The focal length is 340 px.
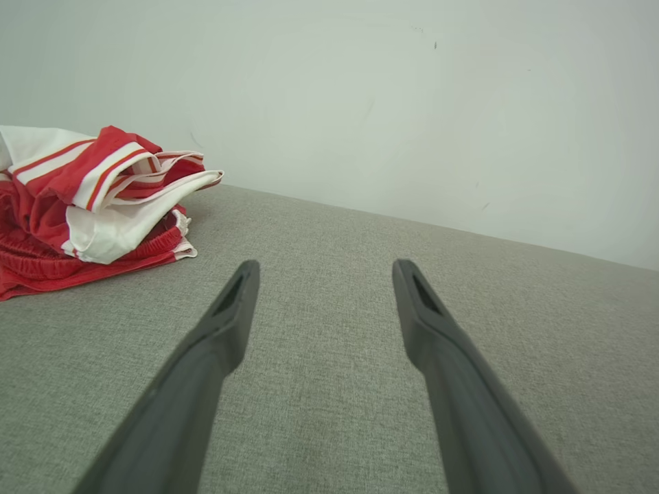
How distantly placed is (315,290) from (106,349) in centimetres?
15.5

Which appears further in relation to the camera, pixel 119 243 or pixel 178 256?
pixel 178 256

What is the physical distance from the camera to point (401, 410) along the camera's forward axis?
0.698 ft

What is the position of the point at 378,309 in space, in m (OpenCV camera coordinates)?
(0.040, 0.051, 0.281)

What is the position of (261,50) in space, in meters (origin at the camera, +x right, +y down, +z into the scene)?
(-0.112, -0.322, 0.532)

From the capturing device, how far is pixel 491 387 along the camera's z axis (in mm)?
66

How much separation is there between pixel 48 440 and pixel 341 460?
0.510 ft

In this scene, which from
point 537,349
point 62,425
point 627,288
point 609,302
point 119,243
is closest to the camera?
point 62,425

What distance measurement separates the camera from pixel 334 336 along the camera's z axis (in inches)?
9.81

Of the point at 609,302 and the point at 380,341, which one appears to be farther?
the point at 609,302

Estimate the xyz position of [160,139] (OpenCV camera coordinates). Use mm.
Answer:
(-310, -198, 599)

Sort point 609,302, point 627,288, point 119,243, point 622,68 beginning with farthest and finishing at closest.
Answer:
1. point 622,68
2. point 627,288
3. point 609,302
4. point 119,243

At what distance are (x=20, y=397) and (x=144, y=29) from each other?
575mm

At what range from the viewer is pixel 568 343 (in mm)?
291

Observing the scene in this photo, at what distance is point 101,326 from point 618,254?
0.852 m

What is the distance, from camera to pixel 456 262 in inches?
14.85

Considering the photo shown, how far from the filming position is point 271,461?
0.179 metres

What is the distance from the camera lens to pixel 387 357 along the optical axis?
24.2cm

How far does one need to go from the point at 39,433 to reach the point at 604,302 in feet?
1.618

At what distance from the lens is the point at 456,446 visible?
6.4cm

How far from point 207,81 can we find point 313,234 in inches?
14.76

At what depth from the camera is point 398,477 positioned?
0.604 feet

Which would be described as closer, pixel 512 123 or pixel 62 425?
pixel 62 425
